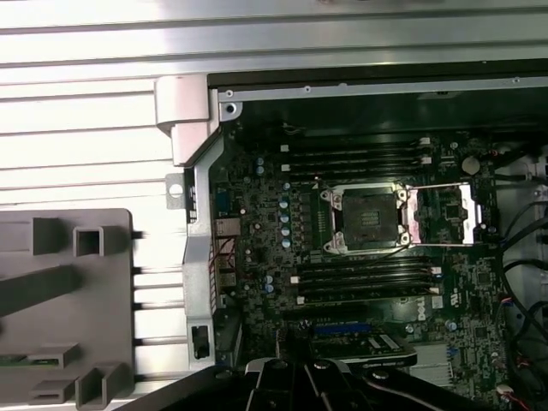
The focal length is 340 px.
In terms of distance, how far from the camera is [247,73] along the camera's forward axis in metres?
0.214

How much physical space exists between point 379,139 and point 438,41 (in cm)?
13.9

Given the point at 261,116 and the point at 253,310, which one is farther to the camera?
the point at 253,310

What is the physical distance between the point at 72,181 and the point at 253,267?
22.7cm

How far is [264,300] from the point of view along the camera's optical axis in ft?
1.182

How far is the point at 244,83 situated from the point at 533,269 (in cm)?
38.4

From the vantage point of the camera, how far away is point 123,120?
380 mm

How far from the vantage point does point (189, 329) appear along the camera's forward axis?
0.689 ft

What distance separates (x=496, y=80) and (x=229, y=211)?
253mm

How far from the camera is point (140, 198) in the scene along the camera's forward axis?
0.380m

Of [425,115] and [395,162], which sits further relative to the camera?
[395,162]

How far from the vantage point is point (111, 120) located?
0.380 metres

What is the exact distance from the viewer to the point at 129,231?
0.375m

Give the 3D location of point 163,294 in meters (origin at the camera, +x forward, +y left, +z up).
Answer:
(0.378, 0.121, -0.095)

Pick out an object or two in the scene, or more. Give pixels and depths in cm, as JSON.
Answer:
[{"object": "socket", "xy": [368, 218], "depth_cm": 36.3}]

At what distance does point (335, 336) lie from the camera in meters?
0.335

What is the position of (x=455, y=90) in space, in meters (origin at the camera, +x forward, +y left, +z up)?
(0.219, -0.119, 0.078)

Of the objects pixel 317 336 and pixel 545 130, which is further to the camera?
pixel 545 130
